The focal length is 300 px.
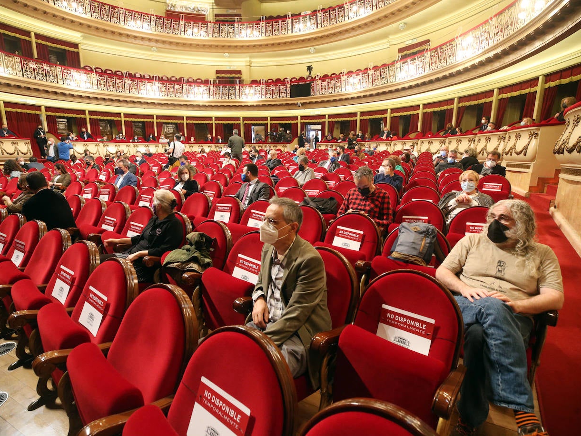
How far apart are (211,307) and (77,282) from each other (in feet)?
2.69

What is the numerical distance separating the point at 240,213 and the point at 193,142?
15.6 metres

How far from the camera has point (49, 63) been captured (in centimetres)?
1256

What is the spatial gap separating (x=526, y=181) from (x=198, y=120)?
16.2m

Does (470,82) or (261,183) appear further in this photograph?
(470,82)

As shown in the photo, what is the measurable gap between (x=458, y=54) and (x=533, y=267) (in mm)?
11622

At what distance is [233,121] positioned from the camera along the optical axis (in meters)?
18.4

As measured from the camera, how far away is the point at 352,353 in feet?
4.12

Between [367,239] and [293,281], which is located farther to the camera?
[367,239]

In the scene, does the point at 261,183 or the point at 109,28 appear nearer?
the point at 261,183

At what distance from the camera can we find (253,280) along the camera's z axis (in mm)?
1998

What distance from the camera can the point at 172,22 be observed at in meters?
16.8

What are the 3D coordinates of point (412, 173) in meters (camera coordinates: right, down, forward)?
(2.47, -0.90, 6.29)

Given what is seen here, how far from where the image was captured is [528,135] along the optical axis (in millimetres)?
6238

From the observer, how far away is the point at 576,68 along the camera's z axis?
26.4 feet

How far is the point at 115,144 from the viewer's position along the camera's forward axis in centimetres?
1432

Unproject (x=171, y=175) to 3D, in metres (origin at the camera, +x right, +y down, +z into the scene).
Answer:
(-2.51, -0.90, 6.28)

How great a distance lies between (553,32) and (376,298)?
8848 mm

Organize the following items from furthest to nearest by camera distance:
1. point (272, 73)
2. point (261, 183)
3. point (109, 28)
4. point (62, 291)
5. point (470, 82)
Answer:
point (272, 73)
point (109, 28)
point (470, 82)
point (261, 183)
point (62, 291)

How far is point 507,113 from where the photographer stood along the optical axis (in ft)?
34.9

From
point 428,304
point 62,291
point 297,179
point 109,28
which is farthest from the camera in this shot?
point 109,28

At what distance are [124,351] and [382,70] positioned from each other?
50.5ft

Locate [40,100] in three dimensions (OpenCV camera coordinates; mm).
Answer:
(-10735, -5026, 12579)
